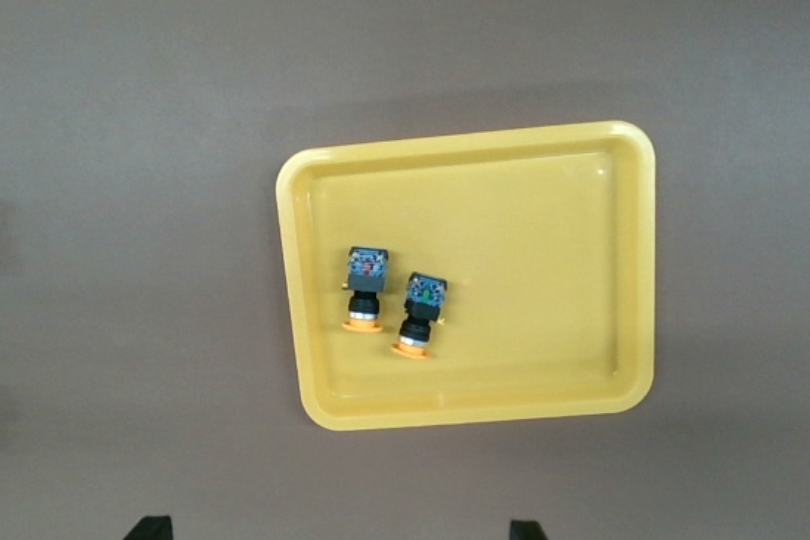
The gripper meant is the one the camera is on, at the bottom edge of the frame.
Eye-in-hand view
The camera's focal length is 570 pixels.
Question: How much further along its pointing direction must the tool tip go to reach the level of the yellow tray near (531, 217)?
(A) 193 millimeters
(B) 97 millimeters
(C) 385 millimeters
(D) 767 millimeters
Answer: C

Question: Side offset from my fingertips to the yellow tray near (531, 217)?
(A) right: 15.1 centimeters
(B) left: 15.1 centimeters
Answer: A

